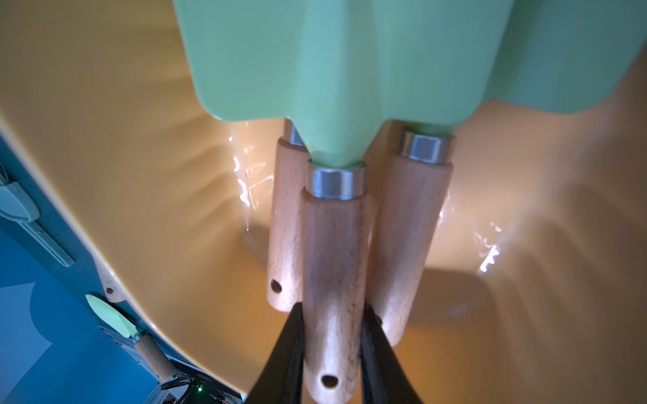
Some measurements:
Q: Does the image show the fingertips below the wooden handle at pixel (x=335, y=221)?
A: Yes.
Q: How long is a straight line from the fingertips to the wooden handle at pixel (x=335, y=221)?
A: 2.1 in.
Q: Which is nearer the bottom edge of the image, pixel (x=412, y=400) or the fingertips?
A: Pixel (x=412, y=400).
